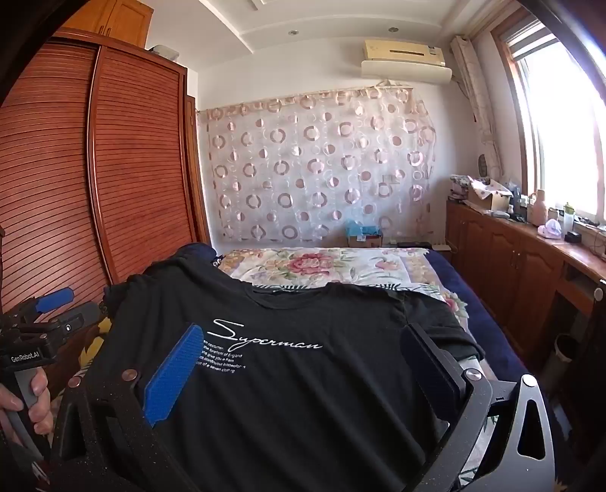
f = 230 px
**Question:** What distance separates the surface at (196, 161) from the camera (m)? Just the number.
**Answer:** 2.082

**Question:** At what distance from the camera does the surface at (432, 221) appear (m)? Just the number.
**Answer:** 1.965

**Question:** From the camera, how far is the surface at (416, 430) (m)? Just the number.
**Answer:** 0.188

